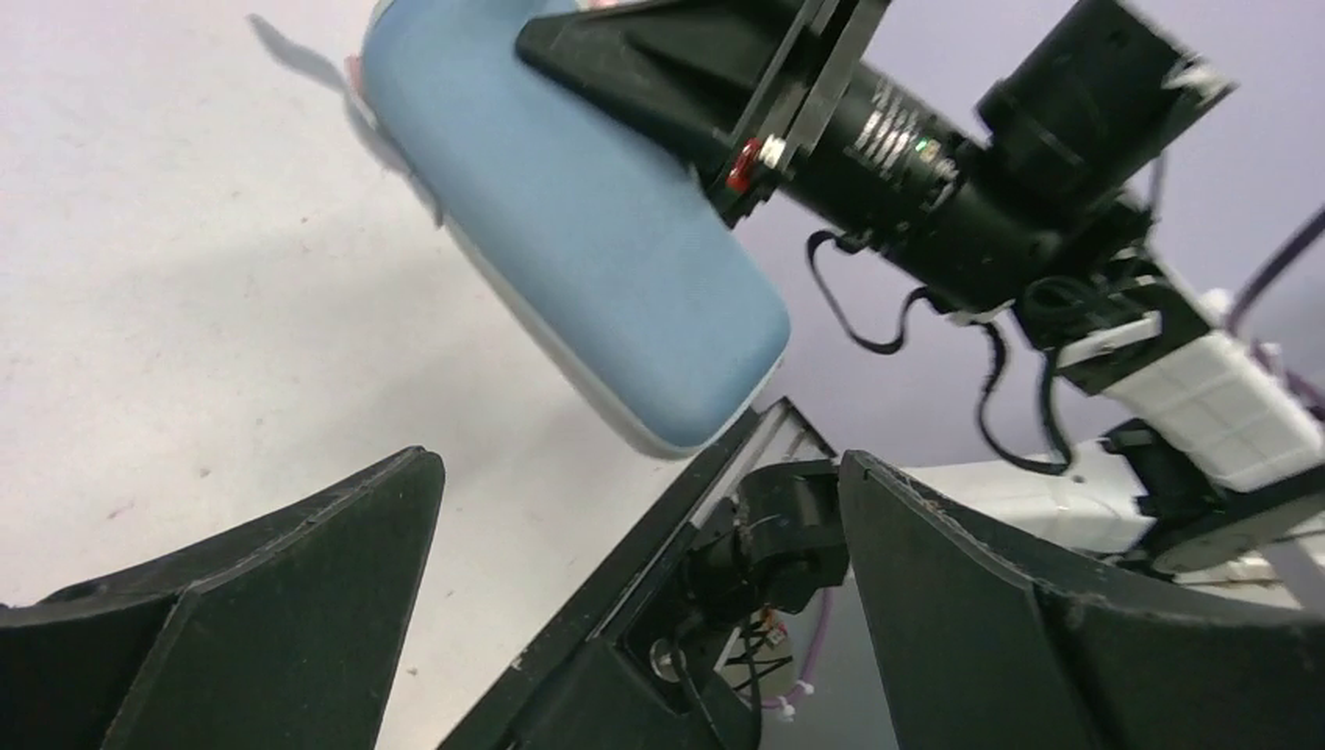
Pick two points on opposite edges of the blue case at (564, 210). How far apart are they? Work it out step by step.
Real size ≈ 7.1 cm
Edges: (482, 269), (656, 147)
Apparent size = √((656 - 482)² + (269 - 147)²) = 213 px
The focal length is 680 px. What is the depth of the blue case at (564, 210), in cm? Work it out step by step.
Depth = focal length × real size / apparent size = 680 × 7.1 / 213 = 22.7 cm
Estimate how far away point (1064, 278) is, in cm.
26.0
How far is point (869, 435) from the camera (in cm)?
75.9
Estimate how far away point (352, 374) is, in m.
0.454
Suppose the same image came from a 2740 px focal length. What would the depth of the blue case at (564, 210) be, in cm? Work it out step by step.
Depth = focal length × real size / apparent size = 2740 × 7.1 / 213 = 91.3 cm
